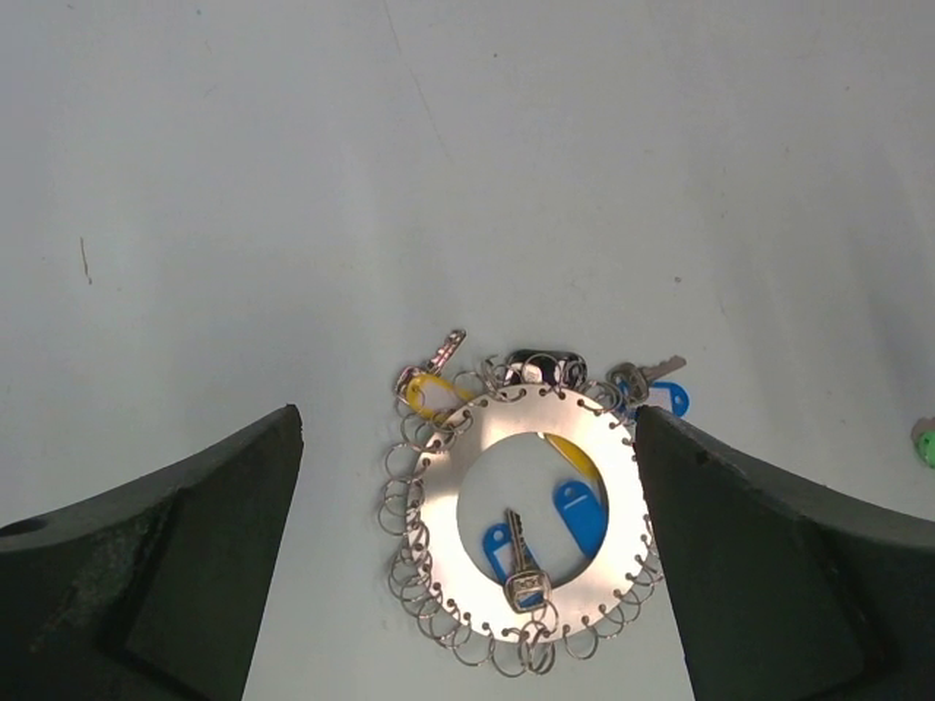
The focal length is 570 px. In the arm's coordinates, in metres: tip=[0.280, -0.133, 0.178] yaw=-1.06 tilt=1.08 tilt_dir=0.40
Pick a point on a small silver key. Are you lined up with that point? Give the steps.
Small silver key: at (637, 378)
Spot straight below the gripper: (412, 444)
Error right in the image ≈ 0.134 m
Error up in the image ≈ 0.038 m
Image right, in the arm's axes = (cos(yaw), sin(yaw)) = (cos(-1.06), sin(-1.06)) = (0.489, -0.872)
Image up, in the arm's axes = (-sin(yaw), cos(yaw)) = (0.872, 0.489)
Move = error right × image right + error up × image up = 0.134 × (0.489, -0.872) + 0.038 × (0.872, 0.489) = (0.099, -0.098) m
Goal = tip + move = (0.280, -0.133) + (0.099, -0.098) = (0.379, -0.231) m
Length of the move = √(0.099² + (-0.098)²) = 0.139 m
Lined up (within 0.02 m)? 0.139 ≥ 0.02, so no
